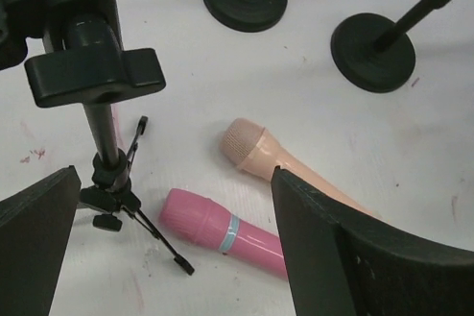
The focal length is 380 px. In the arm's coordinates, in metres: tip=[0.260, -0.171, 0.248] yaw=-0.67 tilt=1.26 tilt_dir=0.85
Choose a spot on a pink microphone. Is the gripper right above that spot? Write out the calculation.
Pink microphone: at (198, 218)
Spot straight below the gripper: (145, 239)
Offset right in the image ~ 0.044 m
Offset up in the image ~ 0.014 m
Image right, in the arm's axes = (cos(yaw), sin(yaw)) = (cos(-0.67), sin(-0.67)) = (0.784, -0.621)
Image up, in the arm's axes = (-sin(yaw), cos(yaw)) = (0.621, 0.784)
Move = offset right * image right + offset up * image up = 0.044 * (0.784, -0.621) + 0.014 * (0.621, 0.784) = (0.043, -0.016) m
Goal = tip + move = (0.260, -0.171) + (0.043, -0.016) = (0.303, -0.187) m
Length of the move = sqrt(0.043**2 + (-0.016)**2) = 0.046 m
Lined up (within 0.02 m)? 0.046 >= 0.02, so no
